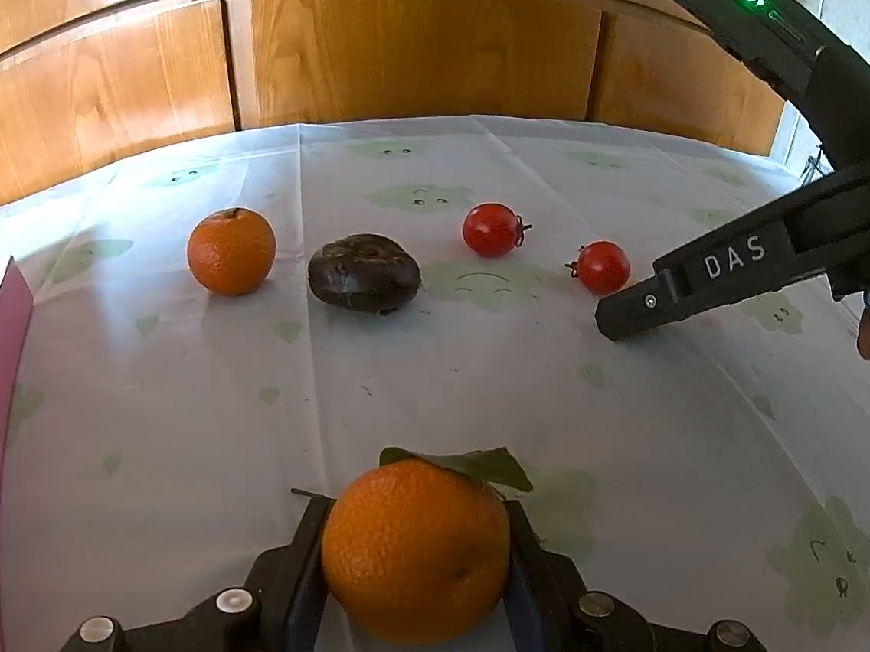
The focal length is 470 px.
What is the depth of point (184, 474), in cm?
12.9
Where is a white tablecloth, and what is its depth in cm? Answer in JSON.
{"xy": [685, 469], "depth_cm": 13.9}
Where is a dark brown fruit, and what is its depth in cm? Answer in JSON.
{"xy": [364, 274], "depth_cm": 16.9}
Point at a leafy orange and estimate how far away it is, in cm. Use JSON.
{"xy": [415, 553], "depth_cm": 8.3}
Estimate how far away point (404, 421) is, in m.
0.150
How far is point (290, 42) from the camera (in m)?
0.337
